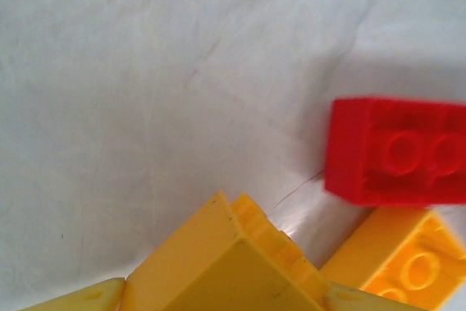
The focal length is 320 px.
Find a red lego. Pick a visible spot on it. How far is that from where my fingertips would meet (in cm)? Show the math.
Where the fingertips would meet: pixel (218, 297), depth ≈ 9.3 cm
Red lego: pixel (398, 152), depth ≈ 9.7 cm
Forward = object depth − fingertip depth = 9.7 − 9.3 = 0.4 cm
Right of the fingertips ≈ 5.4 cm
Down from the fingertips ≈ -4.2 cm
Distance = √(forward² + right² + down²) = √(0.4² + 5.4² + (-4.2)²) = 6.9 cm
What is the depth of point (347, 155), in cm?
9.9
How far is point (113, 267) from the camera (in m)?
0.106
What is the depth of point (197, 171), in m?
0.106
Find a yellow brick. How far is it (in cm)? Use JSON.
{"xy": [404, 257], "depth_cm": 10.4}
